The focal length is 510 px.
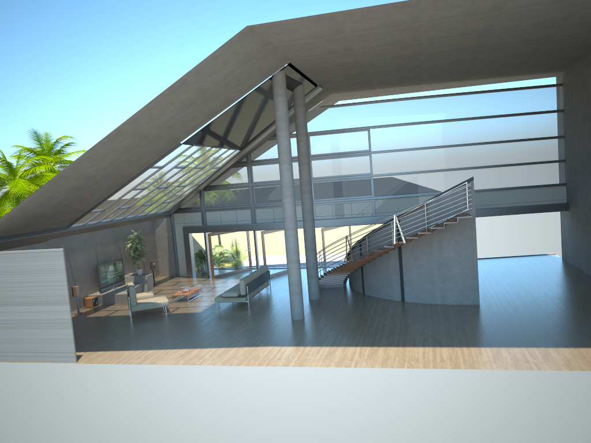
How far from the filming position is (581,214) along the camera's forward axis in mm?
17622

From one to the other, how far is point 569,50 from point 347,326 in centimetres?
1050

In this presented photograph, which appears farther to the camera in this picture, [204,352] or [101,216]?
[101,216]

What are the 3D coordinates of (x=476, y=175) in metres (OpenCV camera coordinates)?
(6.93, -1.76, 19.60)

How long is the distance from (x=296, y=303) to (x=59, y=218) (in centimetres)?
729

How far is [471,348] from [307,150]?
804 cm

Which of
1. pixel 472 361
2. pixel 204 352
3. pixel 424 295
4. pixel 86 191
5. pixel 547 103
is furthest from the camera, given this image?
pixel 547 103

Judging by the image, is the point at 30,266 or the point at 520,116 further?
the point at 520,116

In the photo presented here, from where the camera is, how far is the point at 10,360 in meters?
12.7

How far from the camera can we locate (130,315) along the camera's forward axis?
53.0ft

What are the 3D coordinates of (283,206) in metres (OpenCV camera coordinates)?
(-0.33, -0.41, 14.28)

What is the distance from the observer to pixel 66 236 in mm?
16363

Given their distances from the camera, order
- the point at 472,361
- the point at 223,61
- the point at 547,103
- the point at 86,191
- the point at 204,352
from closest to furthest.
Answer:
the point at 472,361
the point at 223,61
the point at 204,352
the point at 86,191
the point at 547,103

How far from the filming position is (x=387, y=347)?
38.0 feet

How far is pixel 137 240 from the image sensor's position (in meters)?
20.3

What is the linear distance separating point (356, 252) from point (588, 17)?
914cm

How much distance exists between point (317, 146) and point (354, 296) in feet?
21.4

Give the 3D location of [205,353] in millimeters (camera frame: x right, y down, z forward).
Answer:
(-2137, 3140, 12188)

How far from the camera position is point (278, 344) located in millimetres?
12405

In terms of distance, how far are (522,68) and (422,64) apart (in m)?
4.34

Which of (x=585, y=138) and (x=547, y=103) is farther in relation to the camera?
(x=547, y=103)

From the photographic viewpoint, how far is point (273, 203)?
826 inches

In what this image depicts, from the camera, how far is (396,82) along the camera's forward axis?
1838cm
